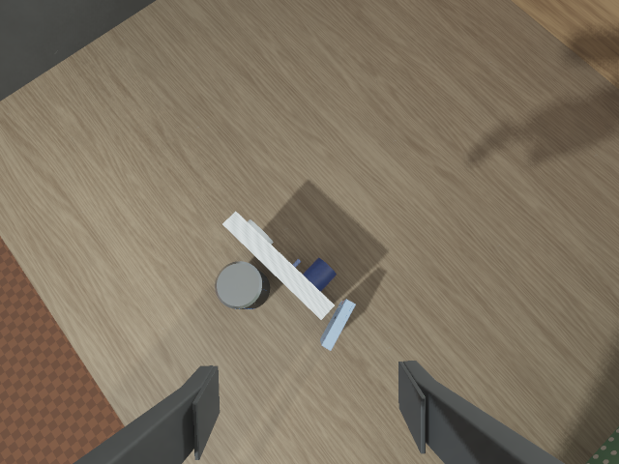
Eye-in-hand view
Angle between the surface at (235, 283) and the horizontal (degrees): 0
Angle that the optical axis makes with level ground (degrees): 77
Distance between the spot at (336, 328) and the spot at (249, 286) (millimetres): 146
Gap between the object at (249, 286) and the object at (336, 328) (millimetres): 119
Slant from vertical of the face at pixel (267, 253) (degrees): 90
